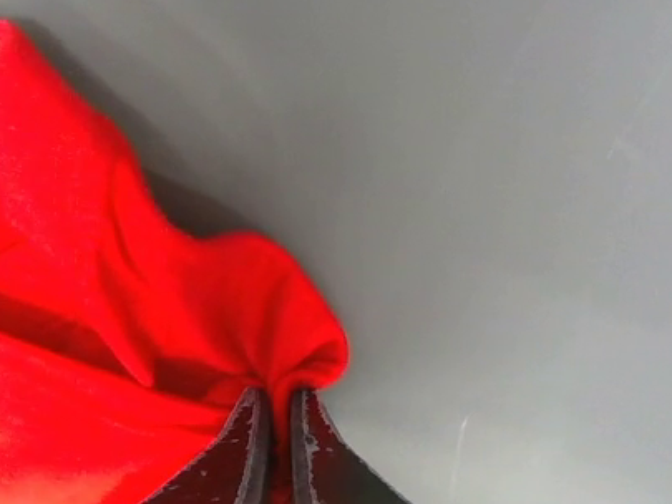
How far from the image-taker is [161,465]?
14.7 cm

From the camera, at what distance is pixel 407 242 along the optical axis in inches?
5.17

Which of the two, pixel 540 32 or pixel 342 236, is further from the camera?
pixel 342 236

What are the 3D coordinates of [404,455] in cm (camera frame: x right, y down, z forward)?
(1.6, 4.9, 15.3)

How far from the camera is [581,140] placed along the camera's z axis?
119 millimetres

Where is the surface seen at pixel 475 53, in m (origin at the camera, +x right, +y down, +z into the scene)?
(0.024, -0.034, 0.116)

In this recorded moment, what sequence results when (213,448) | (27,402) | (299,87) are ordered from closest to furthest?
(213,448), (299,87), (27,402)

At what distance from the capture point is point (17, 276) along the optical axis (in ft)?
0.45

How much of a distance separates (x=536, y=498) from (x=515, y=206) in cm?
7.4

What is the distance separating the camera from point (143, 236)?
12.7 centimetres

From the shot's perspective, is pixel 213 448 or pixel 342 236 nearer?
pixel 213 448

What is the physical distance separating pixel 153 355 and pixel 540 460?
9.0 centimetres

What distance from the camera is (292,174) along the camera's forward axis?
12.9 centimetres

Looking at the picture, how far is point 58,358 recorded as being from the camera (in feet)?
0.46

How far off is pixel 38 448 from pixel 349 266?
8.7cm

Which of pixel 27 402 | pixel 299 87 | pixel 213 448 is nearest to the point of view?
pixel 213 448

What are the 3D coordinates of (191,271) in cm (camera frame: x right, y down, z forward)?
(-2.9, 0.4, 12.9)

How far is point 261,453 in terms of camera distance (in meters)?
0.10

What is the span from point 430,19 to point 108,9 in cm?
5.9

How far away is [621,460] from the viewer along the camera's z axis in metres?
0.14

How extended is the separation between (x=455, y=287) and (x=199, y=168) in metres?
0.06

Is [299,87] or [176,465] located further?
[176,465]

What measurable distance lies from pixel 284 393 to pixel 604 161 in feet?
0.25
